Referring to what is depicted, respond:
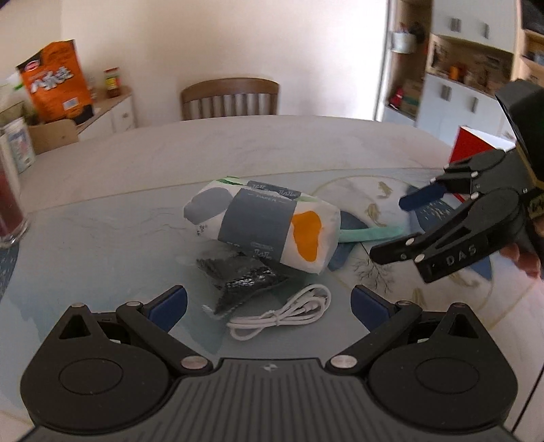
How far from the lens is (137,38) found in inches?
29.91

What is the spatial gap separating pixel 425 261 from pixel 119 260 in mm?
241

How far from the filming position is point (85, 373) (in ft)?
0.14

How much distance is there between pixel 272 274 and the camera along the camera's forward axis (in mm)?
170

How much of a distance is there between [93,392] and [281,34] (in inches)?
49.80

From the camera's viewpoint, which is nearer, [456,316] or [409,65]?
[456,316]

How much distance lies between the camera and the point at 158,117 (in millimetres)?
1023

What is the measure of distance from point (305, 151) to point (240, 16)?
91.3 cm

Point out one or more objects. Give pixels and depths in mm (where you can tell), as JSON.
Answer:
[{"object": "white cable", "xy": [286, 315]}, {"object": "tissue pack", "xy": [264, 226], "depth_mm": 164}]

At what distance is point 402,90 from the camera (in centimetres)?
227.0

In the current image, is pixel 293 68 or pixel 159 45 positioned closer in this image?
pixel 159 45

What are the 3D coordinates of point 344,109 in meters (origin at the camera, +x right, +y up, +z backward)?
(0.395, 0.623, -1.223)

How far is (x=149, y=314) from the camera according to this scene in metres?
0.09

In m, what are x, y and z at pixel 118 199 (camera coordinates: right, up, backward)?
(-0.191, 0.035, -0.280)

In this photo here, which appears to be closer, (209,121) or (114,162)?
(114,162)

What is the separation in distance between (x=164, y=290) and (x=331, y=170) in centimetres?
27.2

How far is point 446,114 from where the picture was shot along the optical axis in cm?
177.8

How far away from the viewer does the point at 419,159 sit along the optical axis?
1.400 feet
